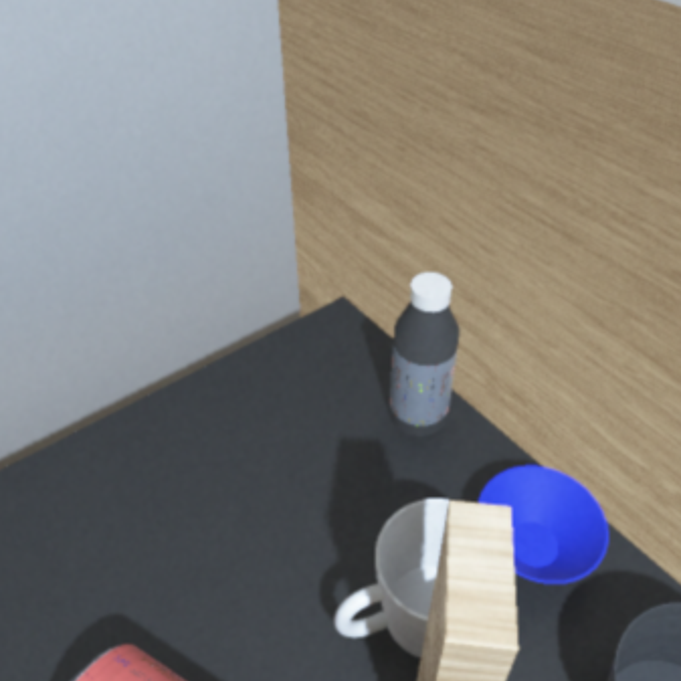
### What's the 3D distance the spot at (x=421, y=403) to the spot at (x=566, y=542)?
154 millimetres.

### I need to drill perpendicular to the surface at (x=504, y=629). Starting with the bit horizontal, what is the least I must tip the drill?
89 degrees.

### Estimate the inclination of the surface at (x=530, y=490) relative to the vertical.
40 degrees.

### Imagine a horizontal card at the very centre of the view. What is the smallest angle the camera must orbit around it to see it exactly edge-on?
45 degrees.

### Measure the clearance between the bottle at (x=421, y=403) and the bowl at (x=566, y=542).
79 millimetres.

